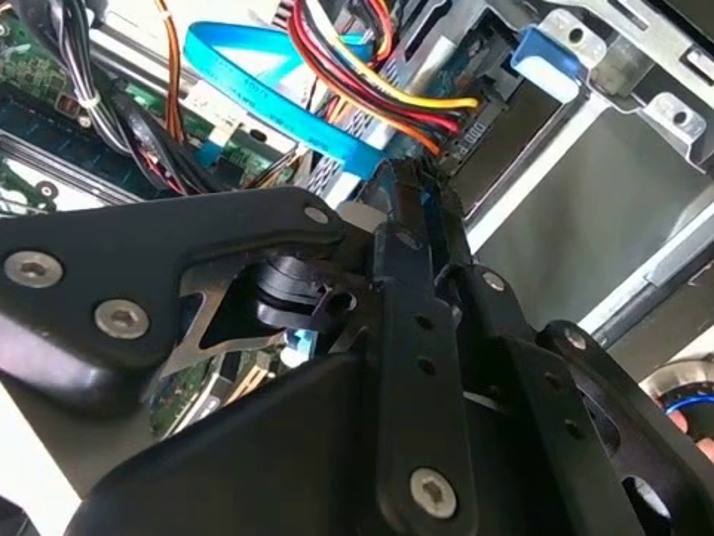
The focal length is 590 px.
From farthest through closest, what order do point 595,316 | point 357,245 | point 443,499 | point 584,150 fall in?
point 584,150
point 595,316
point 357,245
point 443,499

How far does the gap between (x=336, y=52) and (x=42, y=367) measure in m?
0.107

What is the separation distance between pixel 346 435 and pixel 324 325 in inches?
1.41

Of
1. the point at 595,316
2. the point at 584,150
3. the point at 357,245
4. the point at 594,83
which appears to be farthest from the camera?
the point at 584,150

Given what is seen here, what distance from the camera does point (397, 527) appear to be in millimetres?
59

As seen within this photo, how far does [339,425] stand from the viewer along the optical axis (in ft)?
0.247

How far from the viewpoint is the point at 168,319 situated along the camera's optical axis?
0.074 metres

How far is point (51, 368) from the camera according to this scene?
2.58 inches

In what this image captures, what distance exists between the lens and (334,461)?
2.77 inches

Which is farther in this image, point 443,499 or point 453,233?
point 453,233

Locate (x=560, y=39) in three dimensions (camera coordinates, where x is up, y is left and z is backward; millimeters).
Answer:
(53, -47, -132)

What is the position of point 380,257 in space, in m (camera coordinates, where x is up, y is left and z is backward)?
(0.002, -0.004, -0.110)

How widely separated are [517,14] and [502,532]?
4.49 inches

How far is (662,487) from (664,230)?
0.112 meters

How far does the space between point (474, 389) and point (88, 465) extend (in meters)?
0.064

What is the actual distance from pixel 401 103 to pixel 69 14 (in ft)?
0.439

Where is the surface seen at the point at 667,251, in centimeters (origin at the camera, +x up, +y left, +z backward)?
(0.4, -8.4, -15.7)

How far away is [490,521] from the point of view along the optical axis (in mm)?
72

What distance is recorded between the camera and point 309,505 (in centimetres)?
6.4

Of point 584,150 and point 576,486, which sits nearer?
point 576,486

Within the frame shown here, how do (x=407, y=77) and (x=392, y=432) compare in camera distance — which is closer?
(x=392, y=432)

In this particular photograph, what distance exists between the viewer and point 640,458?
0.324 ft

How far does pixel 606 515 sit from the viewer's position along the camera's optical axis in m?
0.071
